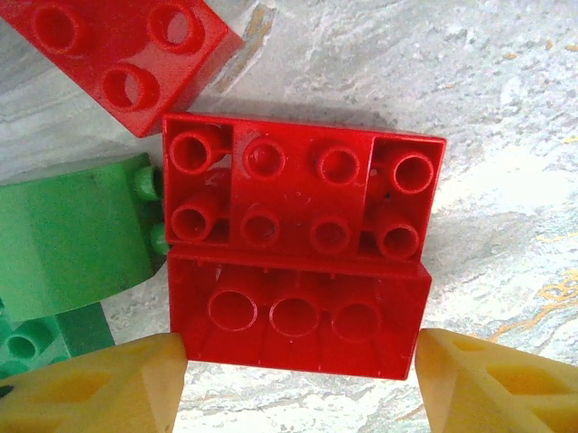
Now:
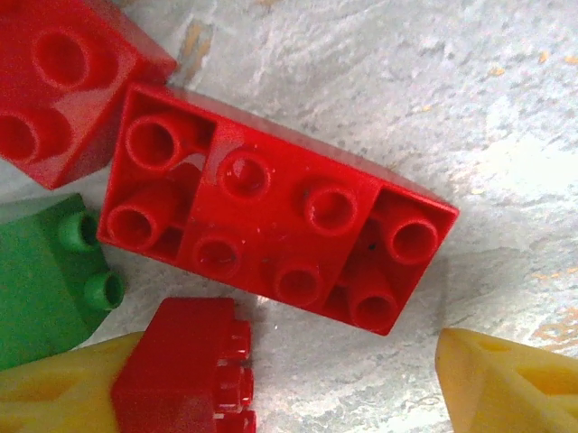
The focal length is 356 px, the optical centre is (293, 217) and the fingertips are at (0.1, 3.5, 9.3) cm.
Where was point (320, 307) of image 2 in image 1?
[354, 253]
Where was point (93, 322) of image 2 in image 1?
[156, 264]
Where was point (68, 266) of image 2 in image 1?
[141, 211]
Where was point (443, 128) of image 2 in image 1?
[464, 103]
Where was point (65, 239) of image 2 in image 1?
[139, 188]
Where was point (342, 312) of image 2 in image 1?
[374, 252]
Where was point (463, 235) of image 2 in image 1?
[477, 199]
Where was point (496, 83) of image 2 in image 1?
[509, 65]
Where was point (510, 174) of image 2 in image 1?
[520, 145]
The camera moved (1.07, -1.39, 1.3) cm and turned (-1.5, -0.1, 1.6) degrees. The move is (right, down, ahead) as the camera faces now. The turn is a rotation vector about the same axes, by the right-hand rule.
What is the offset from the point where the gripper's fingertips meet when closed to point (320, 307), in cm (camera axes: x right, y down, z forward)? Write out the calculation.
In image 1: (354, 253)
Lens distortion: small
With the camera's turn undone = (354, 253) rotated by (1.5, 0.1, -1.6) degrees = (355, 242)
Shift in y = 242 - 307 = -65 px
Pixels from centre = 242 - 217 = 25 px
Depth = (focal length × move down - pixels from centre × move ahead) / shift = (356 × (-1.39) - 25 × 1.3) / (-65) = (-494.84 - 32.5) / (-65) = -527.34 / (-65) = 8.1 cm
Right of the camera = (x - centre x) × depth / focal length = (320 - 293) × 8.1 / 356 = 0.6 cm
Down from the camera = (y - centre y) × depth / focal length = (307 - 217) × 8.1 / 356 = 2.0 cm
Offset = (right, down, depth) - fingertips = (0.6, 2.0, 8.1) - (0.1, 3.5, 9.3) = (0.5, -1.5, -1.2) cm
Between the fingers? maybe
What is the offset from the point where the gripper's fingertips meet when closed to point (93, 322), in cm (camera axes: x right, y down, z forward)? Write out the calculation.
In image 1: (156, 264)
Lens distortion: small
With the camera's turn undone = (156, 264) rotated by (1.5, 0.1, -1.6) degrees = (158, 258)
Shift in x = 158 - 93 = 65 px
Pixels from centre = 158 - 293 = -135 px
Depth = (focal length × move right - pixels from centre × move ahead) / shift = (356 × 1.07 - (-135) × 1.3) / 65 = (380.92 - (-175.5)) / 65 = 556.42 / 65 = 8.6 cm
Right of the camera = (x - centre x) × depth / focal length = (93 - 293) × 8.6 / 356 = -4.8 cm
Down from the camera = (y - centre y) × depth / focal length = (322 - 217) × 8.6 / 356 = 2.5 cm
Offset = (right, down, depth) - fingertips = (-4.8, 2.5, 8.6) - (0.1, 3.5, 9.3) = (-4.9, -1.0, -0.7) cm
Between the fingers? maybe
